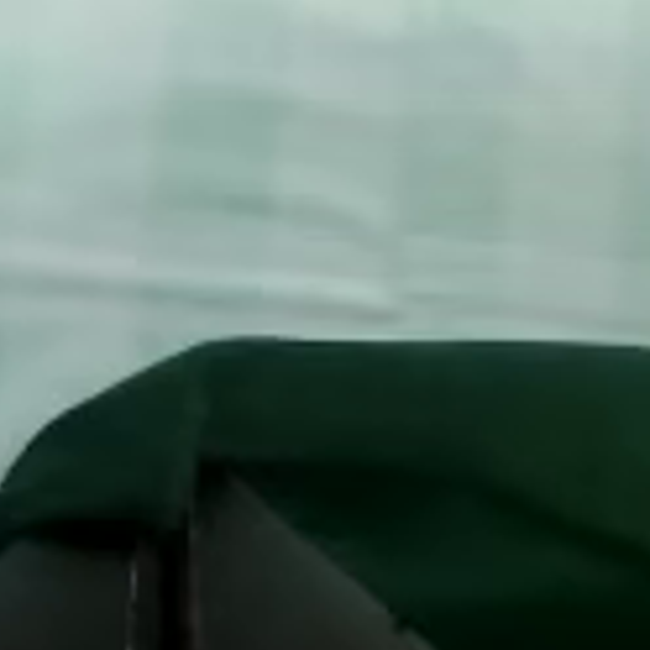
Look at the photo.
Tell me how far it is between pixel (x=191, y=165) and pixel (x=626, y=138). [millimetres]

141

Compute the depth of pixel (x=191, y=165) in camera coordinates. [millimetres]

364

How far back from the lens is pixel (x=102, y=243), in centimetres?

35.4

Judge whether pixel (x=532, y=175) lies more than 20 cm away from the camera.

Yes

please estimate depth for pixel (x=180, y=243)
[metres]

0.361

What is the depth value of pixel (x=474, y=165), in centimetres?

39.1

